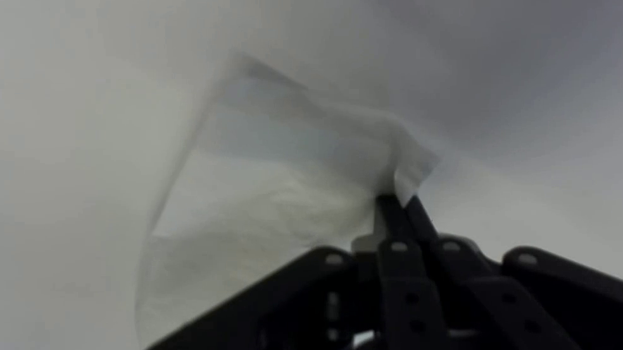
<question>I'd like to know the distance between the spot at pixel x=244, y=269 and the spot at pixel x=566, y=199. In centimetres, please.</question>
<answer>12.9 centimetres</answer>
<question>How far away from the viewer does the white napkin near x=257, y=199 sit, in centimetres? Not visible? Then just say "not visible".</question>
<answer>16.5 centimetres</answer>
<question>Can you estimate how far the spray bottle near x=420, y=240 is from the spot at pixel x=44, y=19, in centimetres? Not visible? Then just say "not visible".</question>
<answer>not visible</answer>
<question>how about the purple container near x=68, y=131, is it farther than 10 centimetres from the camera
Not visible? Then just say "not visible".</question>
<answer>not visible</answer>
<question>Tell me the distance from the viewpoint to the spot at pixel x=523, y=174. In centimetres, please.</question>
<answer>17.5 centimetres</answer>
